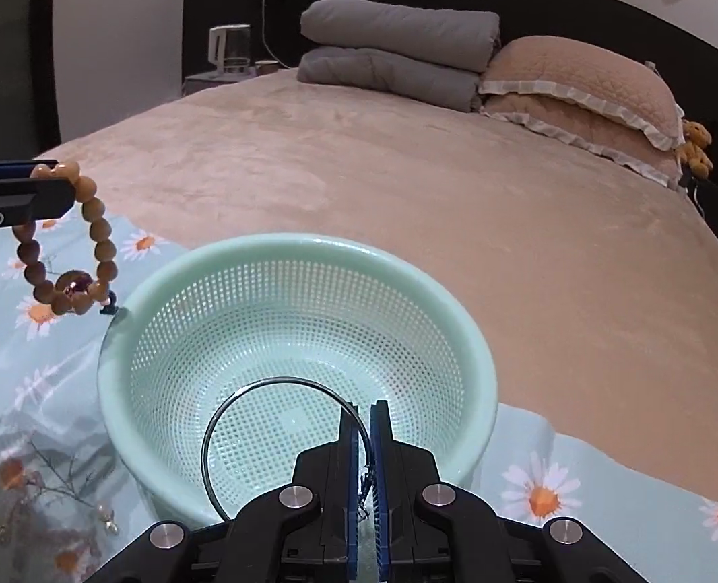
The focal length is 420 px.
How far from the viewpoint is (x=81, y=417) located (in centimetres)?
22.3

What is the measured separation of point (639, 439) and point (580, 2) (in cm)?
157.2

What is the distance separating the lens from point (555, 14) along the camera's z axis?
1.158m

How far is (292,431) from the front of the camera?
246 mm

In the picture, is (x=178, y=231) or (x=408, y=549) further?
(x=178, y=231)

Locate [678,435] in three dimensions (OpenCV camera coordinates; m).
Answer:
(0.275, 0.118, 0.261)

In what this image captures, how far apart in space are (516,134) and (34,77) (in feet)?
6.112

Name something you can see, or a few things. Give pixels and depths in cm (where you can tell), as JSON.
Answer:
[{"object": "thin silver wire hoop", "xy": [275, 437]}, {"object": "pale green perforated plastic basket", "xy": [299, 363], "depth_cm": 29.2}]

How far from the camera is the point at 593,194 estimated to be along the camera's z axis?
70.8 cm

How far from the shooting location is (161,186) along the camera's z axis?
0.508m

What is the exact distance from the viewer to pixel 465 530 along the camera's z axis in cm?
6.5

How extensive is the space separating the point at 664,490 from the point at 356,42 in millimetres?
1362

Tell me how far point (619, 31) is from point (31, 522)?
1.852 meters

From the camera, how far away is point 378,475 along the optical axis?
8.8 centimetres

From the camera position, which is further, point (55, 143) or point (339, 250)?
point (55, 143)

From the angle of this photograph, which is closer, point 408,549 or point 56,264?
point 408,549

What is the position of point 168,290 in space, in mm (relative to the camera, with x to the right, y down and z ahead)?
(-116, -2, 234)

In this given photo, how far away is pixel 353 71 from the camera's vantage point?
1194 millimetres
